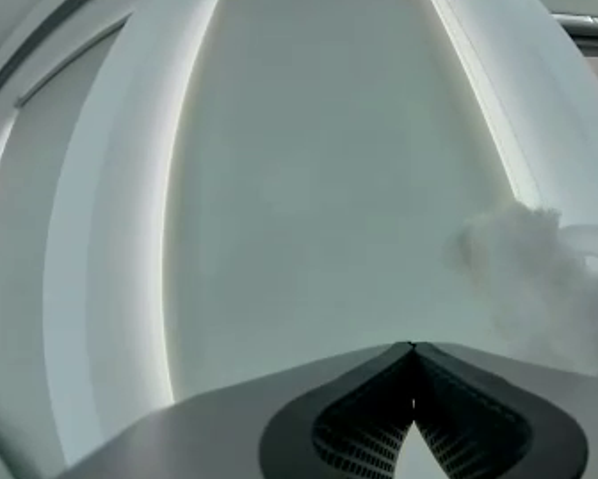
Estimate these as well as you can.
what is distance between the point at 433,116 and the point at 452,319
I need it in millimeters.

About 395 mm apart.

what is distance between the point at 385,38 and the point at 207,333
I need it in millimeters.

About 776 mm apart.

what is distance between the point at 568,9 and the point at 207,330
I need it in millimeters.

About 1352 mm apart.

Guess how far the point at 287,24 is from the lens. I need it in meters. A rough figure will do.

Somewhere near 0.68 m.

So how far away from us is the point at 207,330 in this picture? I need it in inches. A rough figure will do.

I'd estimate 21 in.

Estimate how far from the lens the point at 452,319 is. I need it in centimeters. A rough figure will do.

Its depth is about 37 cm.

